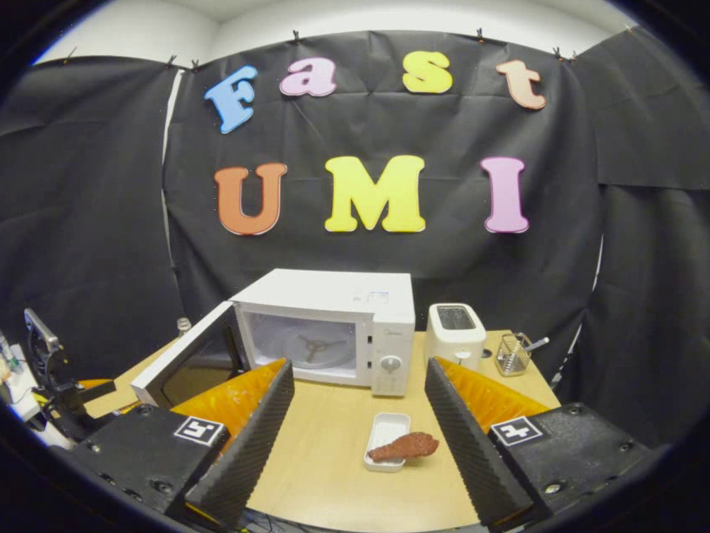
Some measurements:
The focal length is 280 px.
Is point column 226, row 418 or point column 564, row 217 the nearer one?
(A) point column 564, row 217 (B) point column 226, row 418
B
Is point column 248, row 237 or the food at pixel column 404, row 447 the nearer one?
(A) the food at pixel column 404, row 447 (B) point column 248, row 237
A
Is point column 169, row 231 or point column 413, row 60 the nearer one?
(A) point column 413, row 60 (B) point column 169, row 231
A
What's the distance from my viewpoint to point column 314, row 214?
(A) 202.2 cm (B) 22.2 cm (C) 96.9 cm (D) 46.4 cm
C
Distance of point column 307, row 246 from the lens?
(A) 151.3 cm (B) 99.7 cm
B
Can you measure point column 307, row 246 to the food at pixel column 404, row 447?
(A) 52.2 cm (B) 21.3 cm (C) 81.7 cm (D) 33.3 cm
C
